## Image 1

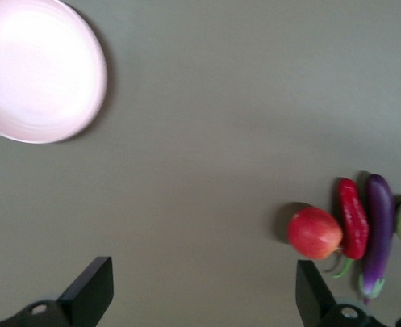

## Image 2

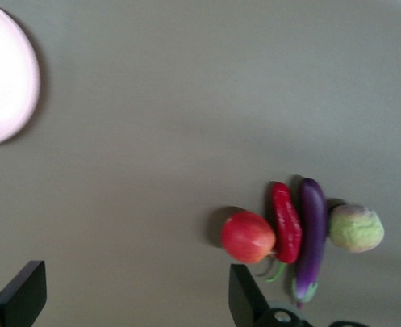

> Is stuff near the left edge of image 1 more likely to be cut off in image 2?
Yes
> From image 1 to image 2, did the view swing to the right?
Yes
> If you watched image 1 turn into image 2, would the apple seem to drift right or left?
Left
